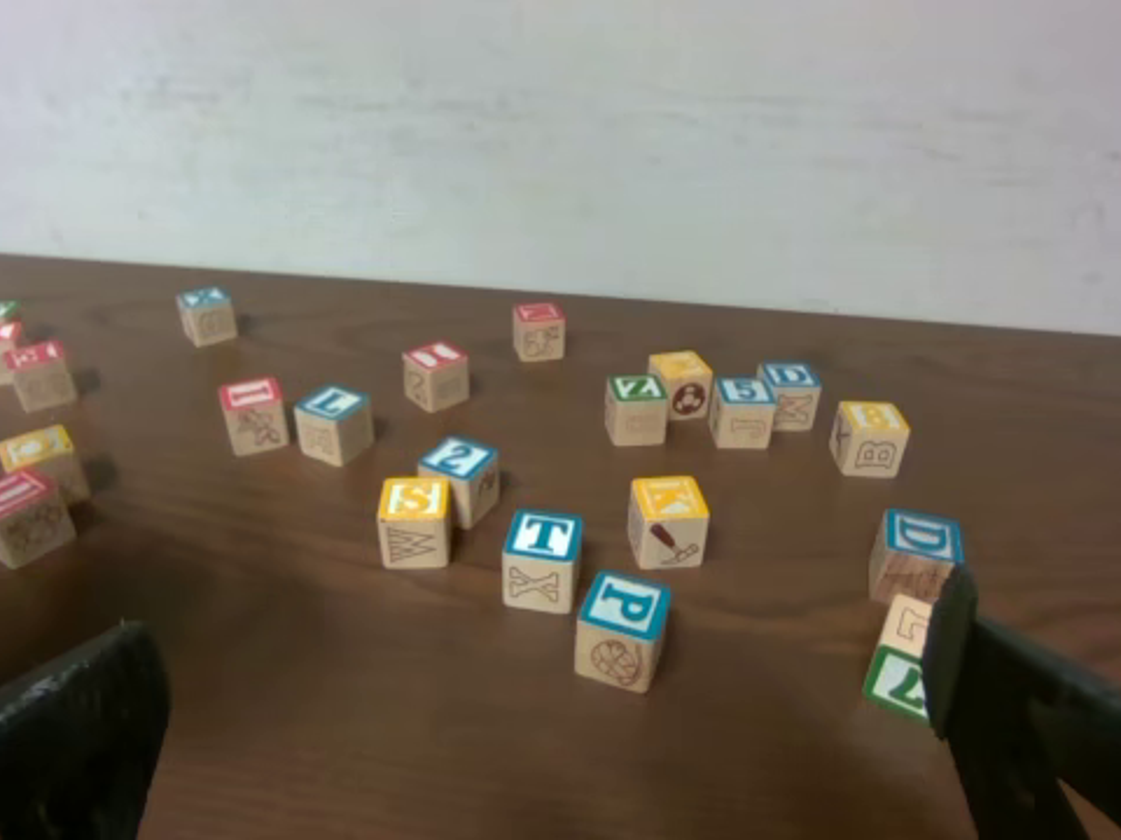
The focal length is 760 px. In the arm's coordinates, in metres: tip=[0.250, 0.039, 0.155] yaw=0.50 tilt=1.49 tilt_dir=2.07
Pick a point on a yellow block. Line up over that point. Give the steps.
Yellow block: pixel (671, 500)
Where the gripper would land: below the picture
Offset right in the picture ≈ 0.057 m
Offset up in the picture ≈ 0.219 m
Picture right, in the arm's axes = (cos(yaw), sin(yaw)) = (cos(0.50), sin(0.50)) = (0.878, 0.479)
Picture up, in the arm's axes = (-sin(yaw), cos(yaw)) = (-0.479, 0.878)
Move = offset right × picture right + offset up × picture up = 0.057 × (0.878, 0.479) + 0.219 × (-0.479, 0.878) = (-0.055, 0.220) m
New position = tip + move = (0.250, 0.039) + (-0.055, 0.220) = (0.195, 0.259) m
Length of the move = √((-0.055)² + 0.220²) = 0.227 m
Already lined up (within 0.02 m)? 0.227 ≥ 0.02, so no
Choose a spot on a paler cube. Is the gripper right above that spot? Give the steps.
Paler cube: pixel (416, 498)
Where the gripper would land: below the picture
Offset right in the picture ≈ -0.059 m
Offset up in the picture ≈ 0.217 m
Picture right, in the arm's axes = (cos(yaw), sin(yaw)) = (cos(0.50), sin(0.50)) = (0.878, 0.479)
Picture up, in the arm's axes = (-sin(yaw), cos(yaw)) = (-0.479, 0.878)
Move = offset right × picture right + offset up × picture up = -0.059 × (0.878, 0.479) + 0.217 × (-0.479, 0.878) = (-0.156, 0.162) m
New position = tip + move = (0.250, 0.039) + (-0.156, 0.162) = (0.094, 0.201) m
Length of the move = √((-0.156)² + 0.162²) = 0.225 m
Lined up (within 0.02 m)? 0.225 ≥ 0.02, so no
